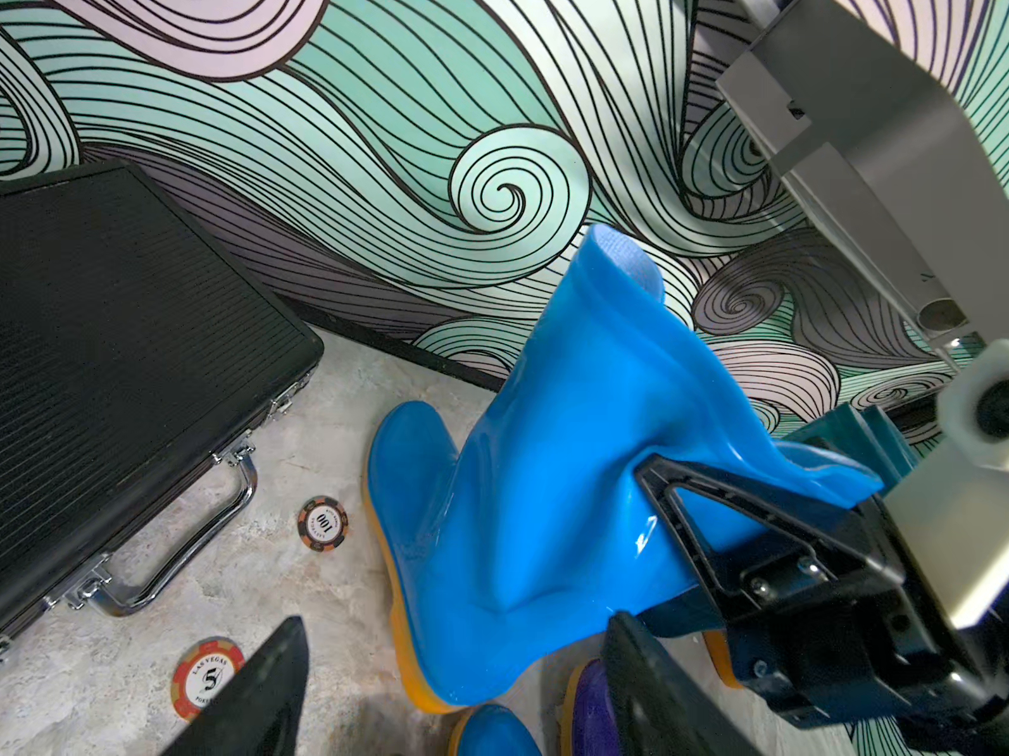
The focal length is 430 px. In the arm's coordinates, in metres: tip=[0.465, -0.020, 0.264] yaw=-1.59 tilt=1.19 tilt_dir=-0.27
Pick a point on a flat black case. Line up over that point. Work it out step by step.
Flat black case: at (56, 365)
Spot straight below the gripper: (249, 692)
Error right in the picture ≈ -0.154 m
Error up in the picture ≈ 0.138 m
Picture right, in the arm's axes = (cos(yaw), sin(yaw)) = (cos(-1.59), sin(-1.59)) = (-0.019, -1.000)
Picture up, in the arm's axes = (-sin(yaw), cos(yaw)) = (1.000, -0.019)
Move = error right × picture right + error up × picture up = -0.154 × (-0.019, -1.000) + 0.138 × (1.000, -0.019) = (0.141, 0.151) m
Goal = tip + move = (0.465, -0.020) + (0.141, 0.151) = (0.606, 0.131) m
Length of the move = √(0.141² + 0.151²) = 0.207 m
Lined up to begin with (within 0.02 m)? 0.207 ≥ 0.02, so no
